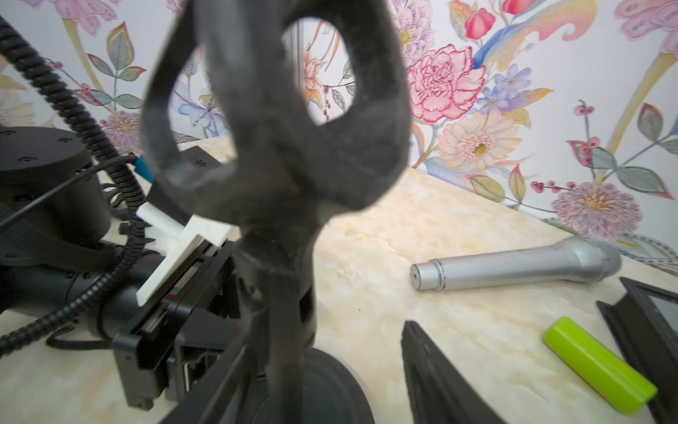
A hand reaching in from which edge of the photo is less likely to knock the silver microphone at pixel (x=577, y=259), left or right?
Answer: left
Would the silver microphone at pixel (x=577, y=259) have to move leftward in the image to sit directly above or below the black disc at pixel (x=335, y=401)?
Answer: yes
Using a depth slice that isolates whichever of the black disc at pixel (x=335, y=401) and the silver microphone at pixel (x=577, y=259) is nearer, would the slice exclude the silver microphone at pixel (x=577, y=259)?
Answer: yes
